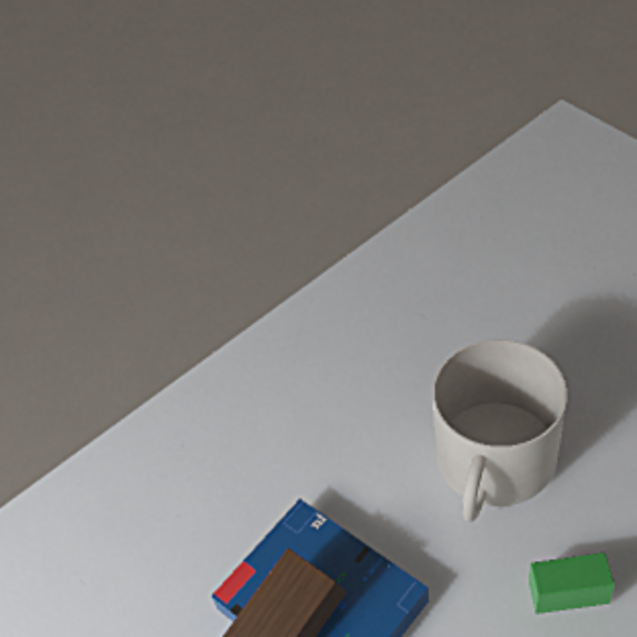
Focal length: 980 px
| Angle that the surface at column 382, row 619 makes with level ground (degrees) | 1 deg |
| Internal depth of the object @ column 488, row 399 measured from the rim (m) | 0.081 m |
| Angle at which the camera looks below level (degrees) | 50 deg |
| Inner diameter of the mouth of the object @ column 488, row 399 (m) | 0.092 m |
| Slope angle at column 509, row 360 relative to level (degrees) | 90 deg |
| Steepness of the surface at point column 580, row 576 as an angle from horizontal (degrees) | 1 deg |
